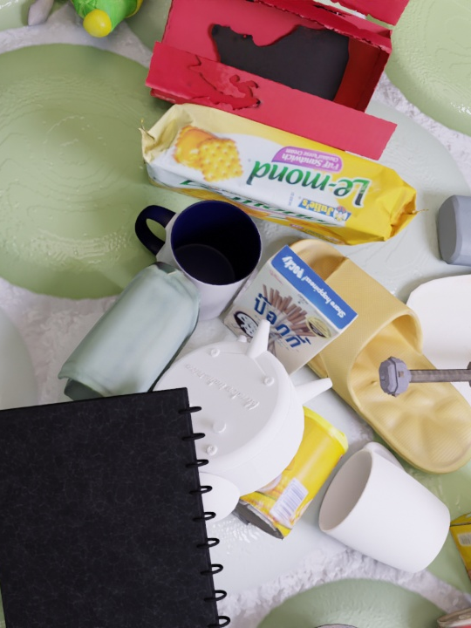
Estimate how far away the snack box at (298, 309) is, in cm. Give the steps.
Edges: (252, 277), (323, 348)
Actual size ≈ 8.6 cm
Size in pixels = sqrt((323 - 252)^2 + (348 - 277)^2) = 100 px
Focal length ≈ 800 px
Depth = focal length * actual size / size in pixels = 800 * 8.6 / 100 = 68.8 cm
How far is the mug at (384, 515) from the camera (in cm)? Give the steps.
Edges: (333, 478), (444, 544)
Actual size ≈ 11.5 cm
Size in pixels = sqrt((444 - 333)^2 + (544 - 478)^2) = 129 px
Depth = focal length * actual size / size in pixels = 800 * 11.5 / 129 = 71.3 cm
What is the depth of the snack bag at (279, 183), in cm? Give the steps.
Edges: (141, 130), (413, 218)
Actual size ≈ 25.7 cm
Size in pixels = sqrt((413 - 141)^2 + (218 - 130)^2) = 286 px
Depth = focal length * actual size / size in pixels = 800 * 25.7 / 286 = 71.9 cm
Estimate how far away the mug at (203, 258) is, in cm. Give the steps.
Edges: (147, 206), (225, 308)
Actual size ≈ 11.4 cm
Size in pixels = sqrt((225 - 147)^2 + (308 - 206)^2) = 128 px
Depth = focal length * actual size / size in pixels = 800 * 11.4 / 128 = 71.2 cm
